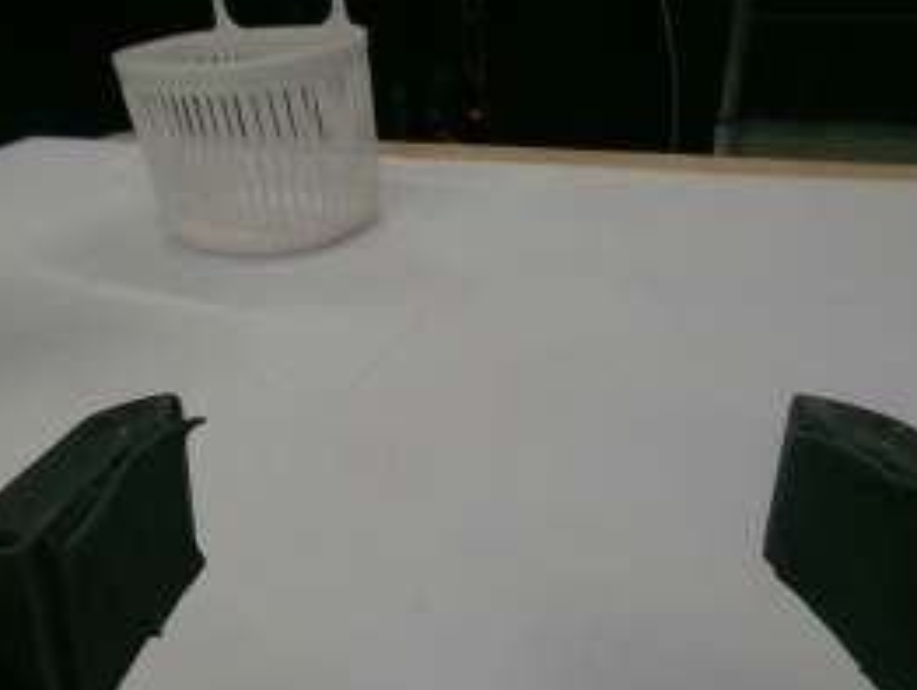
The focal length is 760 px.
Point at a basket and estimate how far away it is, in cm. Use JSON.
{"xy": [253, 145], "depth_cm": 35.2}
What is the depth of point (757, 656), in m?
0.17
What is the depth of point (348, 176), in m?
0.38
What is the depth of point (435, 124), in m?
2.01
